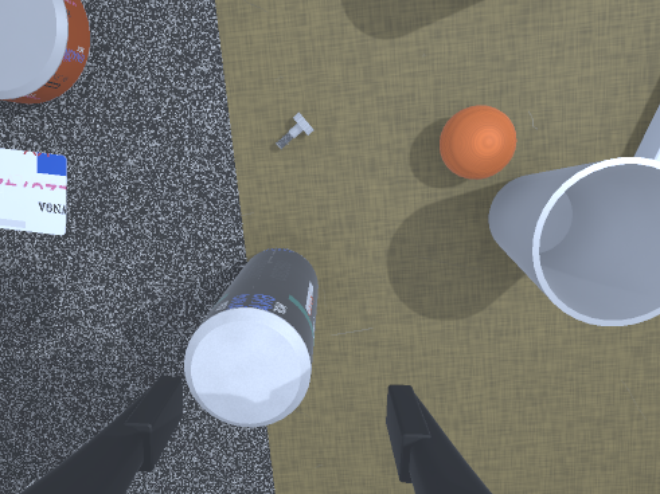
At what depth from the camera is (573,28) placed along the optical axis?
29.6 centimetres

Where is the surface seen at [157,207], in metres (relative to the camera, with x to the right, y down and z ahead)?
(-0.115, -0.026, 0.316)

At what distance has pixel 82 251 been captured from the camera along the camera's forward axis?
322 millimetres

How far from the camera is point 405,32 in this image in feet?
0.970

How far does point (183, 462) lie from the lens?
0.352 metres

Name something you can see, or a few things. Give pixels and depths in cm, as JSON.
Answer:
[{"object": "bolt", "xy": [296, 130], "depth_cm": 29.7}, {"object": "can", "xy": [257, 342], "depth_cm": 19.2}, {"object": "cup", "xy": [605, 236], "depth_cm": 28.3}, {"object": "ball", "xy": [477, 142], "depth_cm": 26.7}, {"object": "card", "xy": [3, 188], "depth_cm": 31.3}]

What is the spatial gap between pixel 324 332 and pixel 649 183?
0.204 m

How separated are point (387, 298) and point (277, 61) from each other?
0.170m

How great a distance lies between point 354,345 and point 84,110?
0.238 metres

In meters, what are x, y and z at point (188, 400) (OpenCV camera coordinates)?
(-0.102, 0.111, 0.343)

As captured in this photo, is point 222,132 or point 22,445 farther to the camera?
point 22,445

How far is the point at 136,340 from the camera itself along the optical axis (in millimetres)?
334

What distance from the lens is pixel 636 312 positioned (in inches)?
9.12

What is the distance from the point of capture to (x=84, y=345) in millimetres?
335

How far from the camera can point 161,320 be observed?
0.331 m

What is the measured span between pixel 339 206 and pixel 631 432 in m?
0.259
